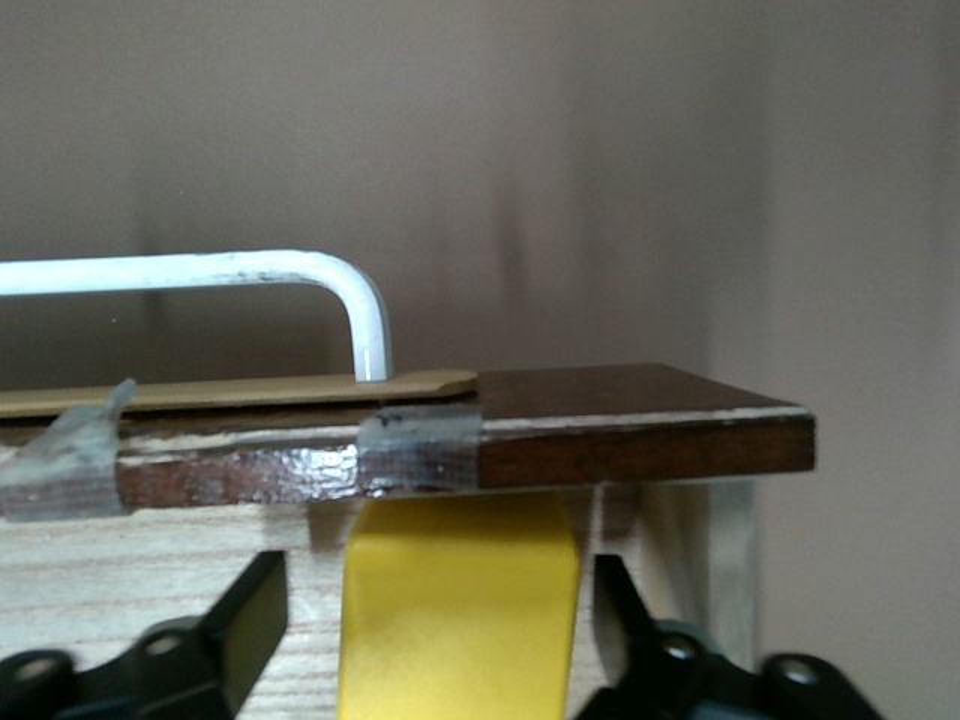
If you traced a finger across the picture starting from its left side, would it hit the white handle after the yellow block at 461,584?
no

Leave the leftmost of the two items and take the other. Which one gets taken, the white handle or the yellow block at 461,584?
the yellow block

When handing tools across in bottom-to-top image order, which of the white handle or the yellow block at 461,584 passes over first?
the yellow block

